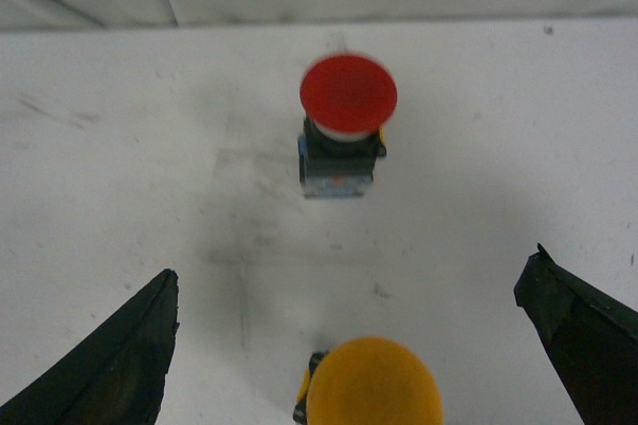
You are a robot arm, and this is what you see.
Distance, please: fingertips to the red-capped switch @ (347, 129).
A: 4 cm B: 7 cm
Answer: B
